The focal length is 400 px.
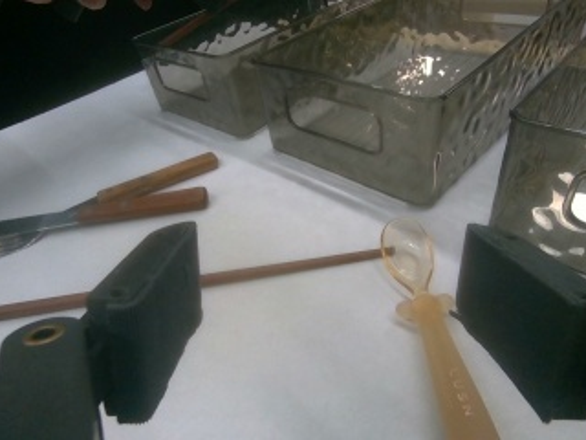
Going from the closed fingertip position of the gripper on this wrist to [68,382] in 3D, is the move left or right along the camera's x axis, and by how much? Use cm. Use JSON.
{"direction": "left", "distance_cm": 3.8}

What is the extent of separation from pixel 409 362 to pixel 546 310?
0.122 metres

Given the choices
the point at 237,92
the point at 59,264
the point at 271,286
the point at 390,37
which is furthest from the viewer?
the point at 390,37

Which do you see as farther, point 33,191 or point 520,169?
point 33,191

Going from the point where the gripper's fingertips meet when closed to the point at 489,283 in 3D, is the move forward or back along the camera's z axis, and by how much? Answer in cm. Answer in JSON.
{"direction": "back", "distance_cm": 2.3}

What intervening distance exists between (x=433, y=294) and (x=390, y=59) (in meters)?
0.315

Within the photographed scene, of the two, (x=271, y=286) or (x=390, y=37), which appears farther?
(x=390, y=37)

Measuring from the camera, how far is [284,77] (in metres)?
0.276

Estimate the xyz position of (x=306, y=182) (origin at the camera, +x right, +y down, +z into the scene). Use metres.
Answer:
(0.010, -0.028, 0.299)

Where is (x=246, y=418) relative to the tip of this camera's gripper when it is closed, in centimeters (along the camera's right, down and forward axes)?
(-2.9, 8.0, 6.3)

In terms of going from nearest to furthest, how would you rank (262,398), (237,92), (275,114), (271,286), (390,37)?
(262,398), (271,286), (275,114), (237,92), (390,37)

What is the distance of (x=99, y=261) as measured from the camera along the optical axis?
0.882 ft

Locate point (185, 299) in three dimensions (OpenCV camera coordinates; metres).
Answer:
(-0.023, 0.017, 0.086)

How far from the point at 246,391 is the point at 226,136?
9.74 inches

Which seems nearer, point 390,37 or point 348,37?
point 348,37

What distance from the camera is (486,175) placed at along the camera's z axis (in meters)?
0.273

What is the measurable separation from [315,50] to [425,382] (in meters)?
0.281

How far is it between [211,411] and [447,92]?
0.647ft

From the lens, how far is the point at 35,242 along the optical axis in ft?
0.967

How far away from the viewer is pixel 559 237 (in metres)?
0.195

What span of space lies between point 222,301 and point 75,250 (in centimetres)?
12.9

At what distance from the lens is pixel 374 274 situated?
0.225 meters

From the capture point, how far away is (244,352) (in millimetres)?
201

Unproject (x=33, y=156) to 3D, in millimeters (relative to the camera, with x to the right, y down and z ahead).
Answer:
(-265, -65, 404)

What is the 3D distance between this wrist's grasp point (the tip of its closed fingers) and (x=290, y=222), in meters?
0.157

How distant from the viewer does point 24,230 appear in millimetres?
297

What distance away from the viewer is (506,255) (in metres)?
0.083
